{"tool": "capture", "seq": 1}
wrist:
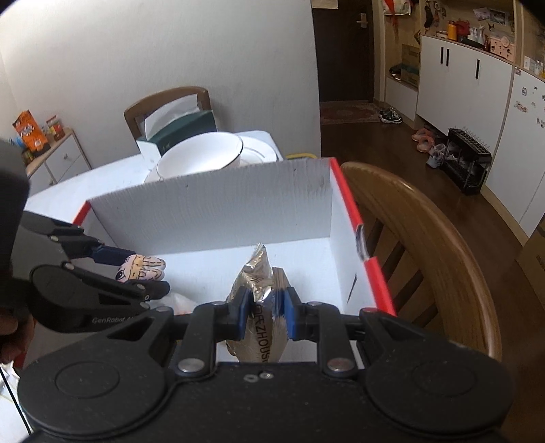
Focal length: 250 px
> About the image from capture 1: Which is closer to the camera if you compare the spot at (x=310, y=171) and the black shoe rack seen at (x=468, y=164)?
spot at (x=310, y=171)
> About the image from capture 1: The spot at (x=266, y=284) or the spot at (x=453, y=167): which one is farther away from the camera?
spot at (x=453, y=167)
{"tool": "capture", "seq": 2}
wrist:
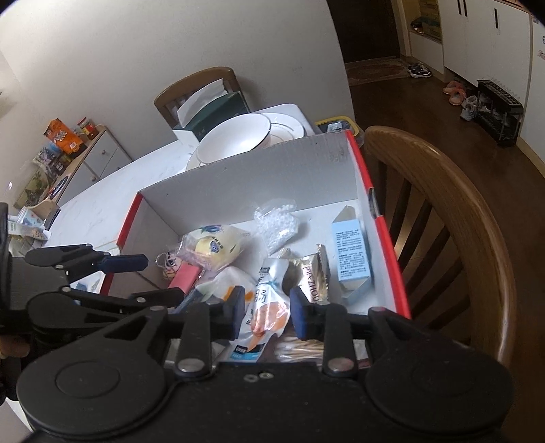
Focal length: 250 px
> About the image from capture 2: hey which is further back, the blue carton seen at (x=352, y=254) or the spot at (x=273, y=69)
spot at (x=273, y=69)
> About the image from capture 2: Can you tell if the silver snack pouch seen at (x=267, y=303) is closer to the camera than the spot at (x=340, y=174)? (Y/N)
Y
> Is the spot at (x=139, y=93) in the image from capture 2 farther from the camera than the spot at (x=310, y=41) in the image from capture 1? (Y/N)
Y
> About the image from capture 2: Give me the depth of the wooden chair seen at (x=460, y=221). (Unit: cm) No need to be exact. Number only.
24
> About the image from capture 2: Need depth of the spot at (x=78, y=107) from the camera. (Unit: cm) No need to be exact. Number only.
100
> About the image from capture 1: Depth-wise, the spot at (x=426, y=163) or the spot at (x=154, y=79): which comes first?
spot at (x=154, y=79)
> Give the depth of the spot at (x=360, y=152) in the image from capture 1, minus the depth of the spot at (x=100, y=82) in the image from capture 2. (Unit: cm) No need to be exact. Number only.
90
